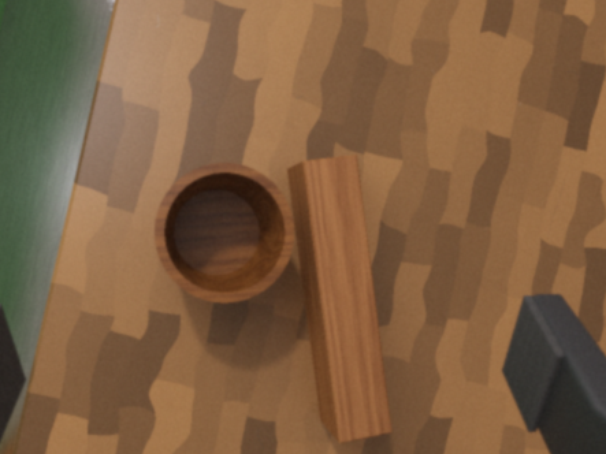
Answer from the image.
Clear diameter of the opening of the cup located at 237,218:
5 centimetres
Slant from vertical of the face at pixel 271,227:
7 degrees
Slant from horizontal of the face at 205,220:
0 degrees
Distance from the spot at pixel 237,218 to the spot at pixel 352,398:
10 centimetres
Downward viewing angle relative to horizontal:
77 degrees
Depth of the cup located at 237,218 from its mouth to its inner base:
4 centimetres
